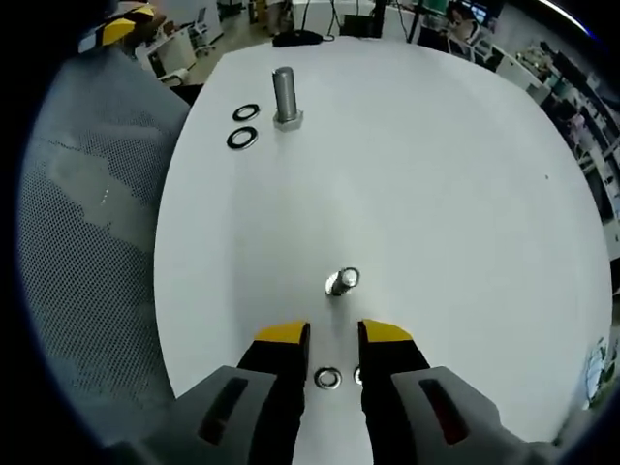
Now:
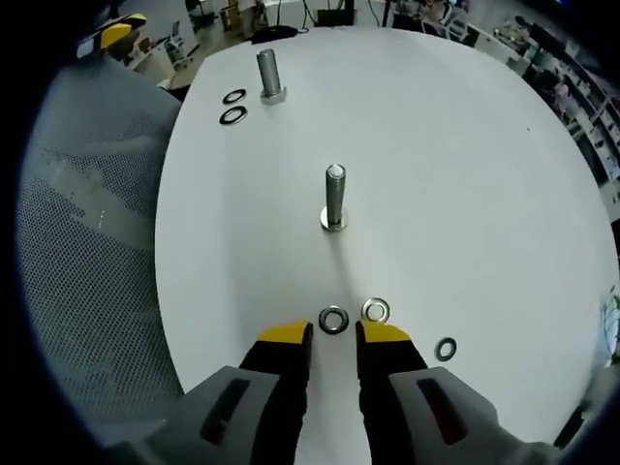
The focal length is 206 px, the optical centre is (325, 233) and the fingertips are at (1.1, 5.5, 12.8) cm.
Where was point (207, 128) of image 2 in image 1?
[213, 148]
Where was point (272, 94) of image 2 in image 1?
[287, 120]
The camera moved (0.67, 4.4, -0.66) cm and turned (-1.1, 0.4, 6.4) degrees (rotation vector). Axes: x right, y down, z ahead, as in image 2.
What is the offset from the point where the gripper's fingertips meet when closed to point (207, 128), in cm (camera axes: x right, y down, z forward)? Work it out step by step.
In image 1: (213, 148)
Lens distortion: too large to triangulate
Estimated depth ≈ 19.9 cm
Right of the camera ≈ -14.5 cm
Down from the camera ≈ -13.0 cm
From the fingertips = (right, down, depth) - fingertips = (-14.5, -13.0, 19.9) - (1.1, 5.5, 12.8) = (-15.6, -18.5, 7.1) cm
Would closing now pinch that exact spot? no
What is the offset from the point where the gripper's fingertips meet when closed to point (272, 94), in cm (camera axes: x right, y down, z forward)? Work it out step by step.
In image 1: (287, 120)
Lens distortion: too large to triangulate
Estimated depth ≈ 19.5 cm
Right of the camera ≈ -6.2 cm
Down from the camera ≈ -16.3 cm
From the fingertips = (right, down, depth) - fingertips = (-6.2, -16.3, 19.5) - (1.1, 5.5, 12.8) = (-7.3, -21.8, 6.7) cm
Would closing now pinch that exact spot? no
